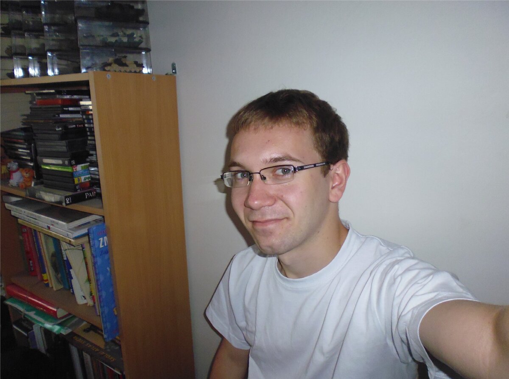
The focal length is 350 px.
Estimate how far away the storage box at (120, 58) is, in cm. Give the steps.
Edges: (79, 59), (150, 60)
Physical size ≈ 17.5 cm
Size in the image = √((150 - 79)² + (60 - 59)²) = 71 px
Depth = focal length × physical size / size in the image = 350 × 17.5 / 71 = 86.3 cm
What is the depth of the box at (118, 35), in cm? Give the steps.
Edges: (77, 32), (149, 35)
Physical size ≈ 17.5 cm
Size in the image = √((149 - 77)² + (35 - 32)²) = 72 px
Depth = focal length × physical size / size in the image = 350 × 17.5 / 72 = 85.1 cm
